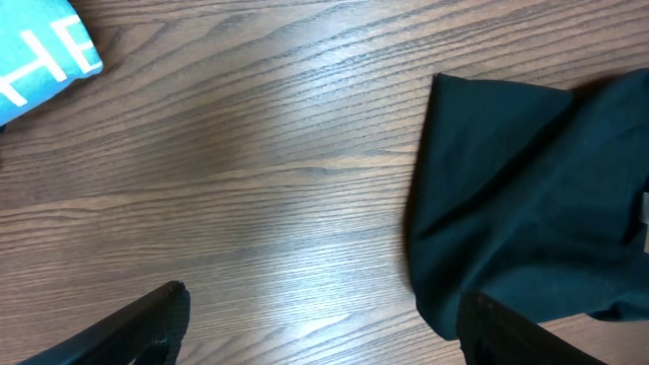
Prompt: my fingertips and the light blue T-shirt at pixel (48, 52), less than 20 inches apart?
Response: Yep.

